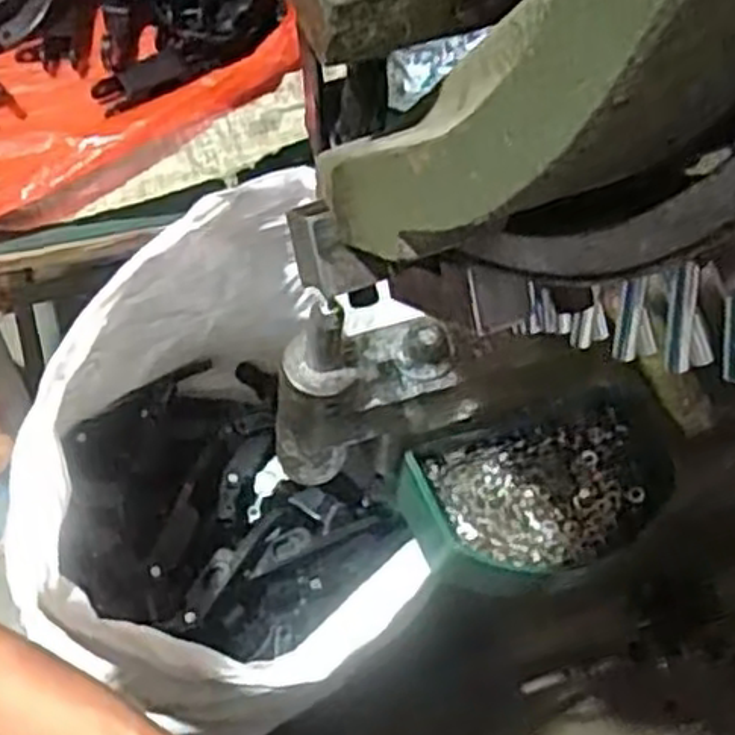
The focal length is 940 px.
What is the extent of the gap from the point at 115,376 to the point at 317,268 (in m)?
0.617

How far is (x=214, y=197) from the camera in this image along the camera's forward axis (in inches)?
25.48

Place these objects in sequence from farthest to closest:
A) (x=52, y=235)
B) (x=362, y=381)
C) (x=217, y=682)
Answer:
(x=52, y=235) > (x=217, y=682) > (x=362, y=381)

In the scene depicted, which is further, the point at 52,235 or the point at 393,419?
the point at 52,235

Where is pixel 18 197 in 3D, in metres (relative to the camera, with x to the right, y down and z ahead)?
(-0.241, -0.117, 0.633)

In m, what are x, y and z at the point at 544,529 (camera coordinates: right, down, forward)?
(0.094, 0.089, 0.525)

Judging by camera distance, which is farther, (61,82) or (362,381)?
(61,82)

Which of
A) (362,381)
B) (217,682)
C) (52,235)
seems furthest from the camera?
(52,235)

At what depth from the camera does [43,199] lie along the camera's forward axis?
2.166ft

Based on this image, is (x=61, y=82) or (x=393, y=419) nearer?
(x=393, y=419)

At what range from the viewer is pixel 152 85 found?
27.45 inches

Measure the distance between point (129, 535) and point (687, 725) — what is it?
718 mm

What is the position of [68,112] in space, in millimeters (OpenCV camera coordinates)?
(-228, -192, 706)

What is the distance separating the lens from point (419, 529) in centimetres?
52.5

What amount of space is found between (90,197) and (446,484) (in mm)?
332

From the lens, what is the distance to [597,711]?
1.161 m

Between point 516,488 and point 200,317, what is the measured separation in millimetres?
334

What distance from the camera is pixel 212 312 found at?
767 millimetres

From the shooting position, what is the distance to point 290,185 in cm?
66.6

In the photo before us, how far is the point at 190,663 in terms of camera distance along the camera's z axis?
546 millimetres

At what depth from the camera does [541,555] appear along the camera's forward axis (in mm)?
515

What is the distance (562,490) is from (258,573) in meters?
0.355

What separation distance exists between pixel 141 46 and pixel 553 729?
91.7 centimetres
